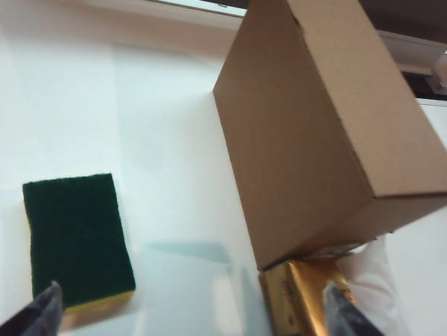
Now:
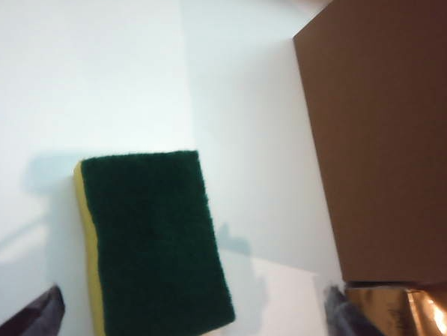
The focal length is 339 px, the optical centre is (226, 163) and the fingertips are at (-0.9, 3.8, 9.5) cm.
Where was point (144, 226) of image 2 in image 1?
[67, 225]
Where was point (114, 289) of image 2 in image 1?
[41, 266]
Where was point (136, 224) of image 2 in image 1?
[60, 224]
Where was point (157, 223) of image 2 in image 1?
[77, 223]
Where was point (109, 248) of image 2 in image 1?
[40, 241]
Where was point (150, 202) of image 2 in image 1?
[72, 210]
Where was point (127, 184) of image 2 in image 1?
[55, 197]
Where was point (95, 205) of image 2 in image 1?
[31, 213]
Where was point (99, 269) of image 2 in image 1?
[31, 255]
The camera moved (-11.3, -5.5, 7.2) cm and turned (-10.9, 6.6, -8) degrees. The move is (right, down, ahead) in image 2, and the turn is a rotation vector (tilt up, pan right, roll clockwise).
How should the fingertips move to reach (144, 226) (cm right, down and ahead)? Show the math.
In image 1: (67, 225)
Lens distortion: small
With the camera's turn undone = (67, 225) rotated by (10.9, -6.6, 8) degrees = (15, 135)
Parallax in x = 15 - 144 = -129 px
Pixels from centre = 15 - 226 = -211 px
Depth = (focal length × move right - pixels from centre × move ahead) / parallax = (339 × (-11.3) - (-211) × 7.2) / (-129) = (-3830.7 - (-1519.2)) / (-129) = -2311.5 / (-129) = 17.9 cm
Right of the camera = (x - centre x) × depth / focal length = (144 - 226) × 17.9 / 339 = -4.3 cm
Down from the camera = (y - centre y) × depth / focal length = (226 - 163) × 17.9 / 339 = 3.3 cm
From the fingertips = (right, down, depth) - fingertips = (-4.3, 3.3, 17.9) - (-0.9, 3.8, 9.5) = (-3.4, -0.5, 8.4) cm
Is that point where the fingertips would close? no
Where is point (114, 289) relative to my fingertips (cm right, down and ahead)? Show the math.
In image 1: (41, 266)
Lens distortion: small
With the camera's turn undone = (41, 266) rotated by (10.9, -6.6, 8) degrees = (-15, 174)
Parallax in x = -15 - 114 = -129 px
Pixels from centre = -15 - 226 = -241 px
Depth = (focal length × move right - pixels from centre × move ahead) / parallax = (339 × (-11.3) - (-241) × 7.2) / (-129) = (-3830.7 - (-1735.2)) / (-129) = -2095.5 / (-129) = 16.2 cm
Right of the camera = (x - centre x) × depth / focal length = (114 - 226) × 16.2 / 339 = -5.4 cm
Down from the camera = (y - centre y) × depth / focal length = (289 - 163) × 16.2 / 339 = 6.0 cm
From the fingertips = (right, down, depth) - fingertips = (-5.4, 6.0, 16.2) - (-0.9, 3.8, 9.5) = (-4.5, 2.2, 6.7) cm
Is that point where the fingertips would close? no
